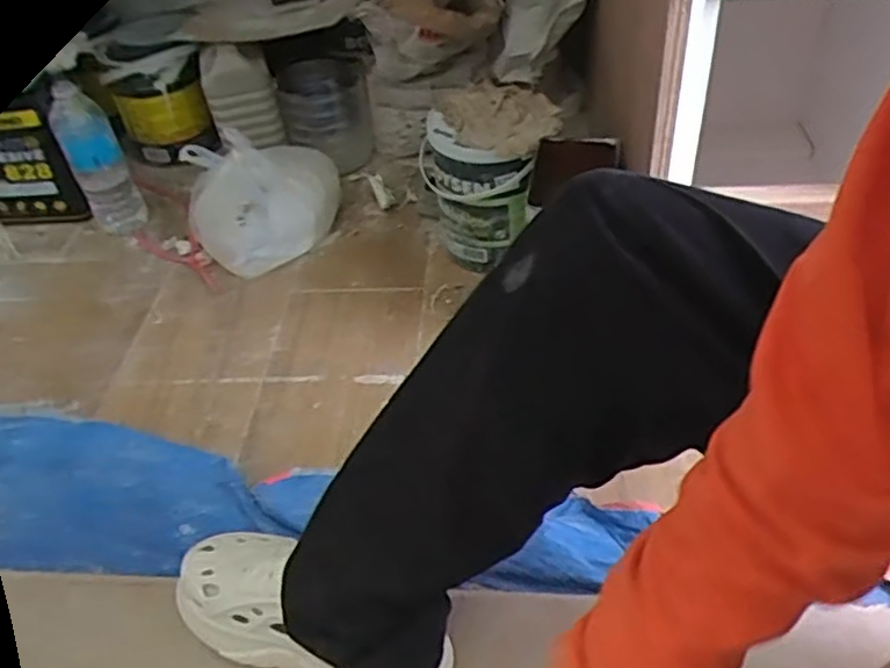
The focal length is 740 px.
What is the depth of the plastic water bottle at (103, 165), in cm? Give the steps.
Endpoints: (57, 78), (132, 233)
True size ~ 27.6 cm
Apparent size = sqrt((132 - 57)**2 + (233 - 78)**2) = 172 px
Depth = focal length * true size / apparent size = 740 * 27.6 / 172 = 118.7 cm
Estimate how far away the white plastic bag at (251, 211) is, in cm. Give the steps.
Endpoints: (188, 203), (340, 202)
True size ~ 24.5 cm
Apparent size = sqrt((340 - 188)**2 + (203 - 202)**2) = 152 px
Depth = focal length * true size / apparent size = 740 * 24.5 / 152 = 119.3 cm
